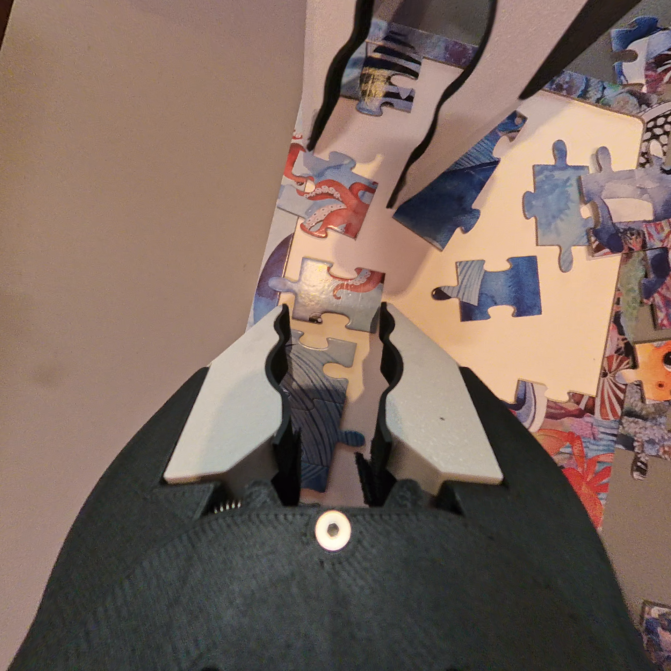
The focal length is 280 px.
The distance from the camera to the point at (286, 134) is sixteen centimetres.
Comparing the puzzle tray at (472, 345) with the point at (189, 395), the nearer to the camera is the point at (189, 395).
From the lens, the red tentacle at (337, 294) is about sixteen centimetres away.
